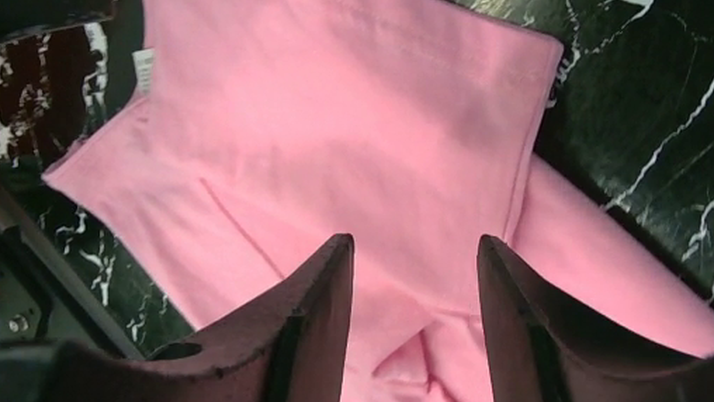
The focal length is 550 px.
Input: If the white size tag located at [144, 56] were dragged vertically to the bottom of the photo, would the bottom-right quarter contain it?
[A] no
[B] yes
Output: [A] no
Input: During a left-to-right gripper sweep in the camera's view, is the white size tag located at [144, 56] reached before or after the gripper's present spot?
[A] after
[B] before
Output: [B] before
